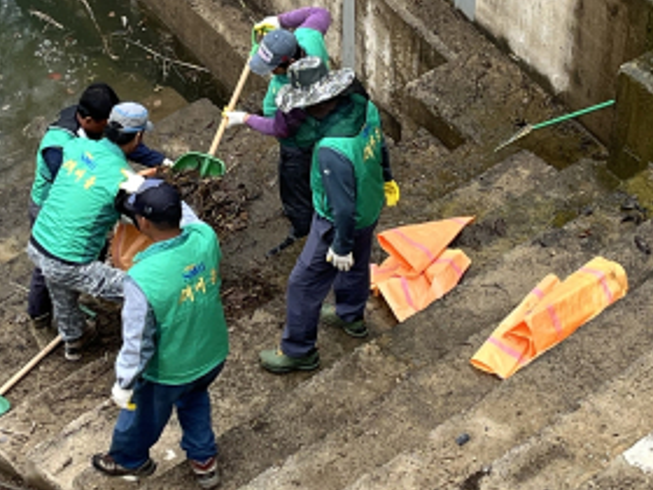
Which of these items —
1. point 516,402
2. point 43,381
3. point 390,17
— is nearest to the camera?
point 516,402

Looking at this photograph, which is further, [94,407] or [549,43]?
[549,43]

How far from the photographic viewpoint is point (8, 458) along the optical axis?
6.81m

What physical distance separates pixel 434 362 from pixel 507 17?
273cm

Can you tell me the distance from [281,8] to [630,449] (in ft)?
17.3

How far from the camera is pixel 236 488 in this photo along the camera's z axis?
6226mm

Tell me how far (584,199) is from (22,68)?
13.7 ft

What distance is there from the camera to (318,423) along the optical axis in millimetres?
6550

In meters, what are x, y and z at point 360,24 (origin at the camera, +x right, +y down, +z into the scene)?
(0.20, -1.31, 9.52)

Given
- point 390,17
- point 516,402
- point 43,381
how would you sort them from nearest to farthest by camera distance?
point 516,402 < point 43,381 < point 390,17

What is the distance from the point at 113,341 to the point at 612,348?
2.45 metres

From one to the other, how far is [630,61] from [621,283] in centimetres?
128

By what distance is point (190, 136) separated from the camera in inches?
371

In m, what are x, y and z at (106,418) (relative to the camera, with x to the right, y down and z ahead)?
(-0.92, 0.72, 6.71)

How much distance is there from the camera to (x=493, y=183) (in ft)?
26.5

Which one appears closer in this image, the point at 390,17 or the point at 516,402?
the point at 516,402

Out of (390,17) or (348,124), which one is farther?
(390,17)

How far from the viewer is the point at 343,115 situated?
6.72 metres

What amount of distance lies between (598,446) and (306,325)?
5.46 feet

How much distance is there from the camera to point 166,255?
579 cm

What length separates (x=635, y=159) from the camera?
7.81 meters

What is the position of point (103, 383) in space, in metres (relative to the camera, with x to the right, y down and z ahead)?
(-0.99, 0.61, 7.14)

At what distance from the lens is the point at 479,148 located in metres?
8.55
